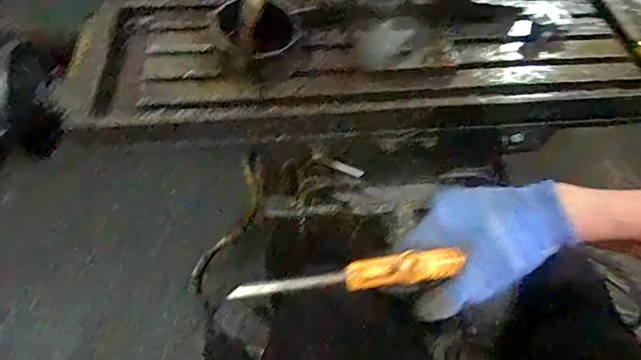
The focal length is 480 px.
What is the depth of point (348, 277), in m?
0.30
